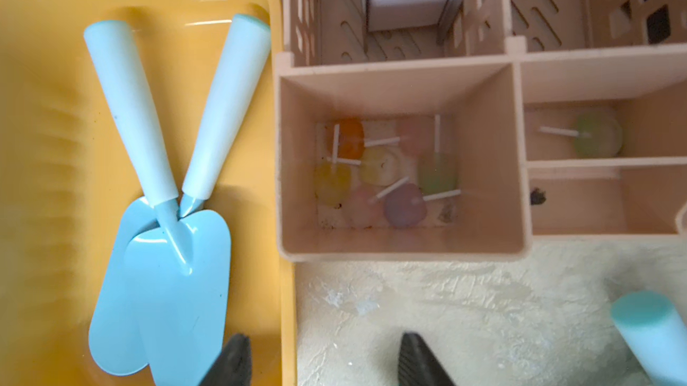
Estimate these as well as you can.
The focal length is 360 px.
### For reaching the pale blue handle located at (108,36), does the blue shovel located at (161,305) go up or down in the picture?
up

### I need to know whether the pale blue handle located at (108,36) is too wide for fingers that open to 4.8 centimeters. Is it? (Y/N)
N

